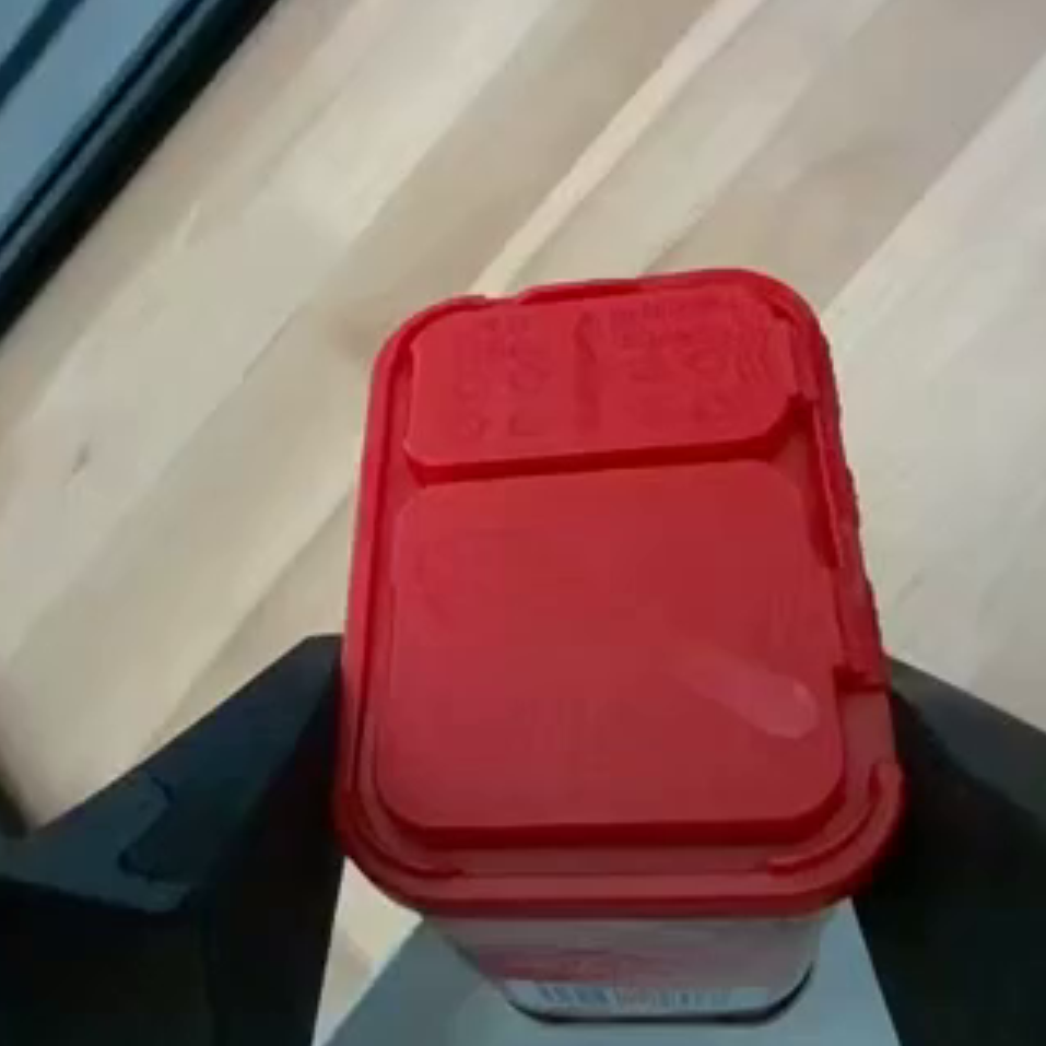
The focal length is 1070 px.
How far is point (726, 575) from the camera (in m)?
0.095
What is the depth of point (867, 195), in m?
0.310
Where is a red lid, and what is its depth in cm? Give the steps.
Pixel: (614, 582)
Opposite edges: (352, 593), (870, 593)
Size in pixels = 870 - 352 = 518 px
True size ≈ 4.7 cm
Distance from the camera = focal length × true size / size in pixels = 1070 × 4.7 / 518 = 9.7 cm
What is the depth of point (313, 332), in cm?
36.5
